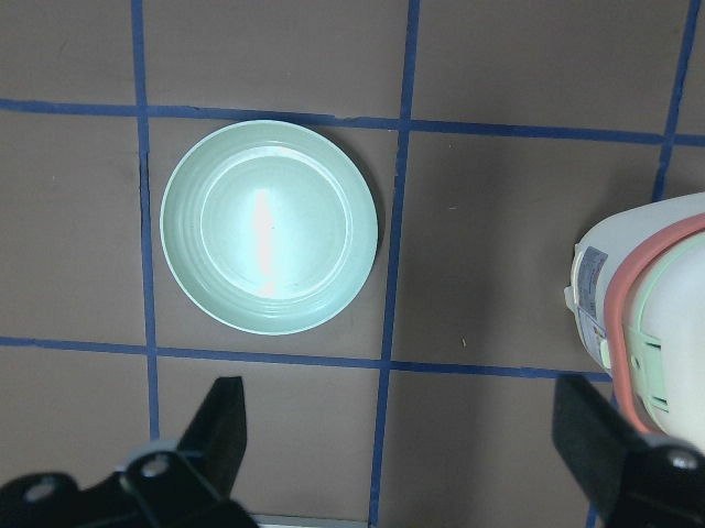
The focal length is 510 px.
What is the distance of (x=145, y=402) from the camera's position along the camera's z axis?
52.2 centimetres

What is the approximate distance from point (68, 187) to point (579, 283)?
482mm

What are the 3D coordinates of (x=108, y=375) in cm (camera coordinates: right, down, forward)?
(-25.4, 11.5, 51.9)

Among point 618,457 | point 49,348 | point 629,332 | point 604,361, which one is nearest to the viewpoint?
point 618,457

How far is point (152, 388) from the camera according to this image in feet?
1.71

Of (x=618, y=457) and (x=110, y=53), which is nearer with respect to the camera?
(x=618, y=457)

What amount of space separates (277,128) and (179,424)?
0.32 m

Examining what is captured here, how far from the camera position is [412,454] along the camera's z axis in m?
0.53

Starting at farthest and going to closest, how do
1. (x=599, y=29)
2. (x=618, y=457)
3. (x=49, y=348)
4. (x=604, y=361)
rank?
(x=49, y=348)
(x=599, y=29)
(x=604, y=361)
(x=618, y=457)

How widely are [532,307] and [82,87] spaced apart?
475 millimetres

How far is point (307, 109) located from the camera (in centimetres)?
47.1

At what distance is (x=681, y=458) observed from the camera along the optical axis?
10.2 cm

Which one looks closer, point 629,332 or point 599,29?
point 629,332

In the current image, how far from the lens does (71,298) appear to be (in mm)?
506

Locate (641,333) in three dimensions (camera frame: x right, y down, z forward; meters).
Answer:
(0.186, 0.046, 0.332)

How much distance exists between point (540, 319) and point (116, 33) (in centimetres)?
48.1

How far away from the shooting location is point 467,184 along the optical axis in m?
0.48

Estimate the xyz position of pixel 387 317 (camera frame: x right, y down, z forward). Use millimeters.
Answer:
(29, 54, 503)

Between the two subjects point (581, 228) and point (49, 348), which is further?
point (49, 348)

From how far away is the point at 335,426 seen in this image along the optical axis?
522 mm

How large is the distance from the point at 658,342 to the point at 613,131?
230mm

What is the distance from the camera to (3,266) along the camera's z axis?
0.50 meters

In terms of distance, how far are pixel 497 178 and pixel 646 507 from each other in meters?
0.41
